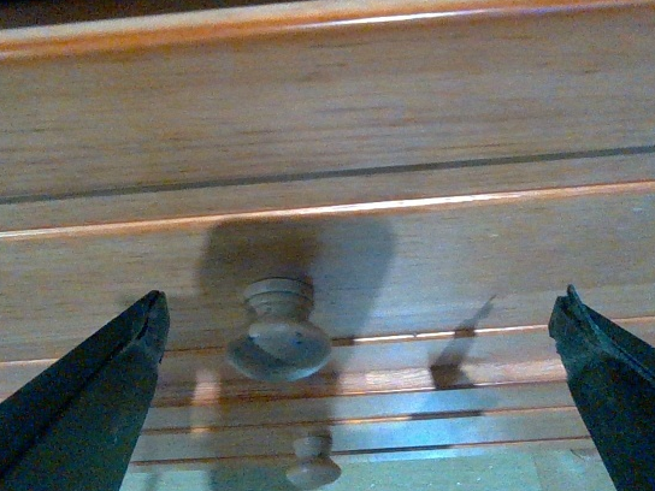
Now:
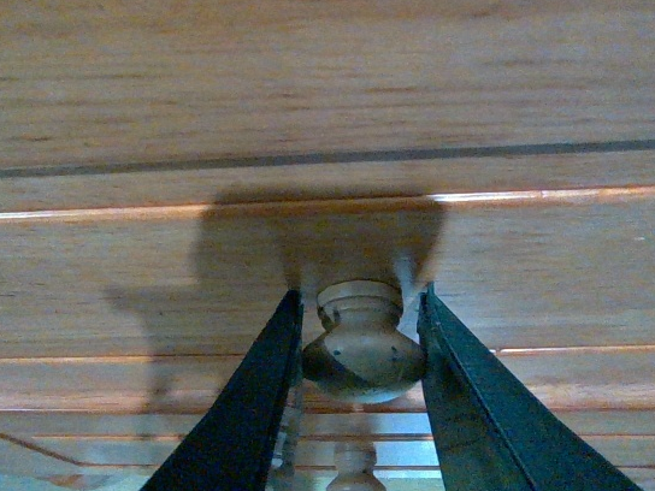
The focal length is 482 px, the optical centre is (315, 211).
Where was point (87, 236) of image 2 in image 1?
[33, 254]
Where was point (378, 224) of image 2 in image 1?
[271, 233]
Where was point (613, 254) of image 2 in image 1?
[471, 248]
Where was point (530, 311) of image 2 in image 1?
[423, 299]
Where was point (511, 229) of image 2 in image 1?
[380, 232]
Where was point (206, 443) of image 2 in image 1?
on the gripper
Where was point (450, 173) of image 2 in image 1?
[317, 191]
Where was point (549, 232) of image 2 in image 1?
[412, 233]
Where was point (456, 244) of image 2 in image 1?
[341, 247]
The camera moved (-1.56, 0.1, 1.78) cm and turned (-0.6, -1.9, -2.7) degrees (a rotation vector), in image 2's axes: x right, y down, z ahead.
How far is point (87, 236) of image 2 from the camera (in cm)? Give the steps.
Match in image 1: (33, 254)
Lens distortion: small
Without the rotation = (33, 254) rotated by (0.6, 1.9, 2.7) degrees = (53, 235)
Shift in x = 53 - 87 = -34 px
Pixels from centre = 53 - 315 = -262 px
Depth = (focal length × move right - pixels from centre × move ahead) / shift = (482 × (-1.56) - (-262) × 1.78) / (-34) = (-751.92 - (-466.36)) / (-34) = -285.56 / (-34) = 8.4 cm
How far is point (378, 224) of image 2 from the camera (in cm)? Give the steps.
Match in image 1: (271, 233)
Lens distortion: small
Without the rotation = (271, 233) rotated by (0.6, 1.9, 2.7) degrees = (286, 226)
Shift in x = 286 - 378 = -92 px
Pixels from centre = 286 - 315 = -29 px
Depth = (focal length × move right - pixels from centre × move ahead) / shift = (482 × (-1.56) - (-29) × 1.78) / (-92) = (-751.92 - (-51.62)) / (-92) = -700.3 / (-92) = 7.6 cm
